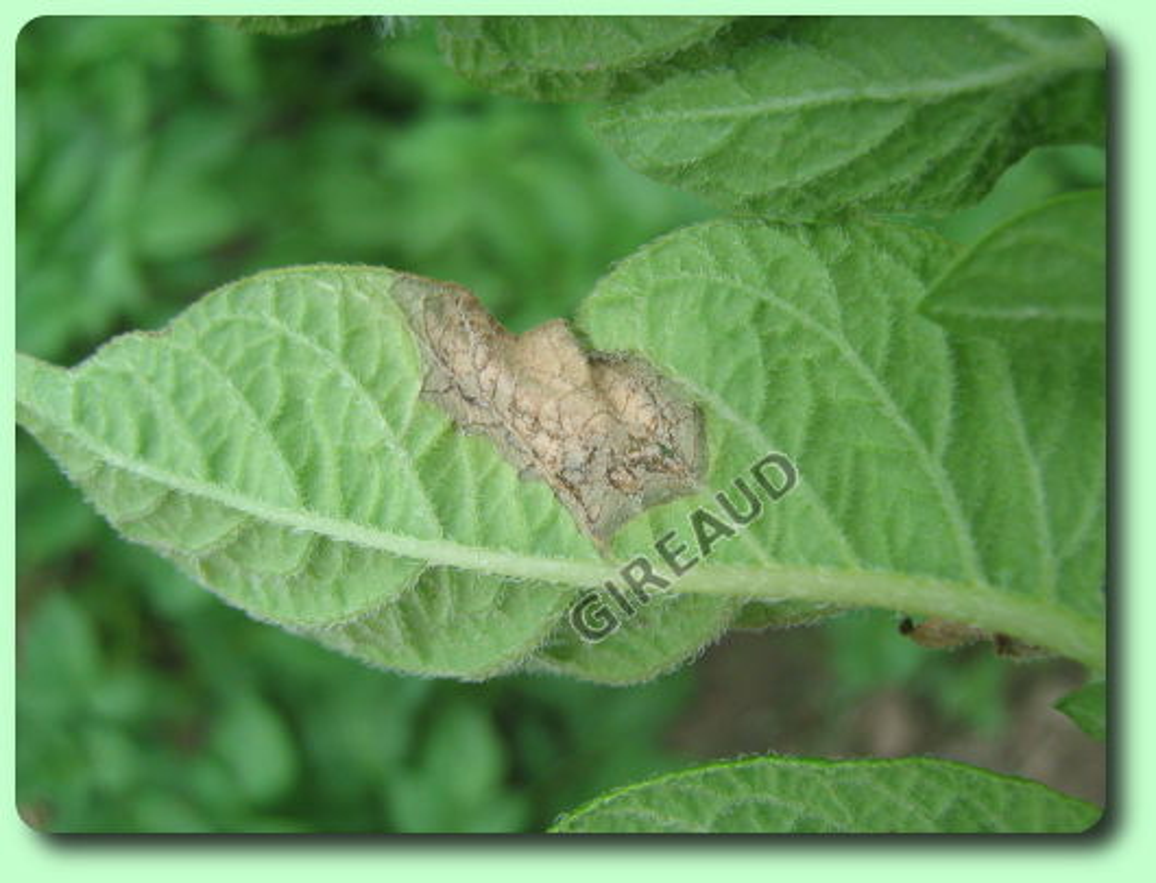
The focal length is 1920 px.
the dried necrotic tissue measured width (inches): 0.3
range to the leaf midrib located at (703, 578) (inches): 4.6
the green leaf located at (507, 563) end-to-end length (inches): 2.6
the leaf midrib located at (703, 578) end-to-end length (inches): 2.6
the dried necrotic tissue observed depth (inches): 4.8
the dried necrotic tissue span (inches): 0.9
